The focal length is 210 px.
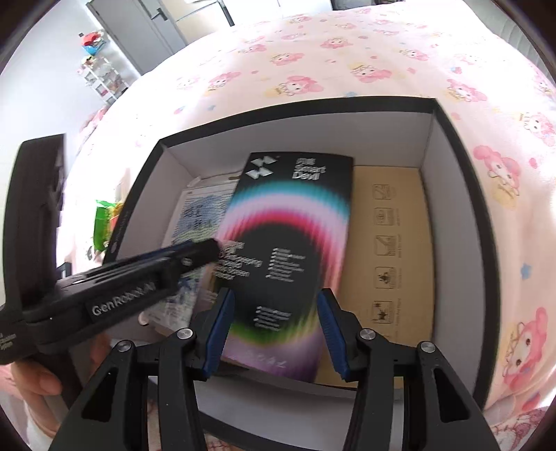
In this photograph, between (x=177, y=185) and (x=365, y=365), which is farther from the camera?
(x=177, y=185)

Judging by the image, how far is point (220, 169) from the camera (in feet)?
0.838

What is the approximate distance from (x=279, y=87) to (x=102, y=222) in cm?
42.3

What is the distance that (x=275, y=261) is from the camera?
0.157 metres

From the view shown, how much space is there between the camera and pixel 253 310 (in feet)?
0.485

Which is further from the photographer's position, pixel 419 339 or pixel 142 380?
pixel 419 339

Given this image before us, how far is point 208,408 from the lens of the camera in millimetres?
152

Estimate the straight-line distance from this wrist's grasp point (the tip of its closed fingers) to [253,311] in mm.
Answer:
30

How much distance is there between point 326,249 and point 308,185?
0.191 ft

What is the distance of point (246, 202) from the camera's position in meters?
0.185

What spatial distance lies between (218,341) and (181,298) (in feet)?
0.430

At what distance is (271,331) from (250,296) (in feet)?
0.099

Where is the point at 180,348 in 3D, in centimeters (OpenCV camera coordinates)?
(-3.5, 4.1, 6.6)

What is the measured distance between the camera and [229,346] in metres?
0.142

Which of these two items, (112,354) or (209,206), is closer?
(112,354)

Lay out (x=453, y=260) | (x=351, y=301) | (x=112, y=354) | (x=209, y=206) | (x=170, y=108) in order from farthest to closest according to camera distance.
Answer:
(x=170, y=108), (x=209, y=206), (x=351, y=301), (x=453, y=260), (x=112, y=354)

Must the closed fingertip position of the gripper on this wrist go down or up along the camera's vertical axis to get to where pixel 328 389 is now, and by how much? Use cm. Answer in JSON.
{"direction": "down", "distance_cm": 10.0}

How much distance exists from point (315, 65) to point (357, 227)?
1.278 ft

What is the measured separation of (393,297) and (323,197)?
0.330 ft

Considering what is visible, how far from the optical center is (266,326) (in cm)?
14.1

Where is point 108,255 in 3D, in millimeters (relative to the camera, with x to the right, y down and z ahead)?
(-169, 18, 169)

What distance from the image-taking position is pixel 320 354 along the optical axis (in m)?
0.126

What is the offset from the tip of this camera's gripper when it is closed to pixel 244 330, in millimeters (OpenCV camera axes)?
(-24, 31, 15)

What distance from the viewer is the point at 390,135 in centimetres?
15.8

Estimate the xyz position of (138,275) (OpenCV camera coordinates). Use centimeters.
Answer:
(-5.5, 1.5, 7.3)

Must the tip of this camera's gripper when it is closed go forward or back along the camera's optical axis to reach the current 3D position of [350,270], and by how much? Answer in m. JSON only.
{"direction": "forward", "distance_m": 0.039}

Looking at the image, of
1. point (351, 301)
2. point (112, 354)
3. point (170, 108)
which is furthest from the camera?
point (170, 108)
